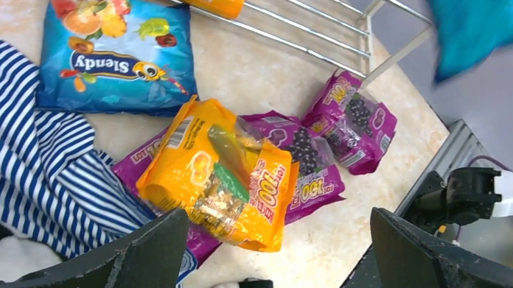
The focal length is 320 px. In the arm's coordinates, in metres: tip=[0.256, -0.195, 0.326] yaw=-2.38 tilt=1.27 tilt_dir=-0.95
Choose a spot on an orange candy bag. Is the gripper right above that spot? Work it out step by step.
Orange candy bag: at (220, 173)
Going straight down, the gripper lands at: (180, 267)
Error right in the picture ≈ 0.013 m
Error up in the picture ≈ 0.089 m
Picture right, in the arm's axes = (cos(yaw), sin(yaw)) = (cos(-2.38), sin(-2.38)) = (-0.724, -0.690)
Picture up, in the arm's axes = (-sin(yaw), cos(yaw)) = (0.690, -0.724)
Move = error right × picture right + error up × picture up = 0.013 × (-0.724, -0.690) + 0.089 × (0.690, -0.724) = (0.052, -0.073) m
Target = tip + move = (0.256, -0.195) + (0.052, -0.073) = (0.308, -0.268) m
Distance to move = √(0.052² + (-0.073)²) = 0.090 m
Lined up (within 0.02 m)? 0.090 ≥ 0.02, so no
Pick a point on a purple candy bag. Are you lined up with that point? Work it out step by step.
Purple candy bag: at (320, 187)
Going straight down, the gripper lands at: (180, 267)
Error right in the picture ≈ 0.182 m
Error up in the picture ≈ 0.120 m
Picture right, in the arm's axes = (cos(yaw), sin(yaw)) = (cos(-2.38), sin(-2.38)) = (-0.724, -0.690)
Picture up, in the arm's axes = (-sin(yaw), cos(yaw)) = (0.690, -0.724)
Move = error right × picture right + error up × picture up = 0.182 × (-0.724, -0.690) + 0.120 × (0.690, -0.724) = (-0.049, -0.212) m
Target = tip + move = (0.256, -0.195) + (-0.049, -0.212) = (0.207, -0.407) m
Distance to move = √((-0.049)² + (-0.212)²) = 0.218 m
Lined up (within 0.02 m)? 0.218 ≥ 0.02, so no
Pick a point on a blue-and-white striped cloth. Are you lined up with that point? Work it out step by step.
Blue-and-white striped cloth: at (40, 183)
Going straight down, the gripper lands at: (180, 267)
Error right in the picture ≈ -0.163 m
Error up in the picture ≈ 0.075 m
Picture right, in the arm's axes = (cos(yaw), sin(yaw)) = (cos(-2.38), sin(-2.38)) = (-0.724, -0.690)
Picture up, in the arm's axes = (-sin(yaw), cos(yaw)) = (0.690, -0.724)
Move = error right × picture right + error up × picture up = -0.163 × (-0.724, -0.690) + 0.075 × (0.690, -0.724) = (0.170, 0.058) m
Target = tip + move = (0.256, -0.195) + (0.170, 0.058) = (0.426, -0.137) m
Distance to move = √(0.170² + 0.058²) = 0.180 m
Lined up (within 0.02 m)? 0.180 ≥ 0.02, so no
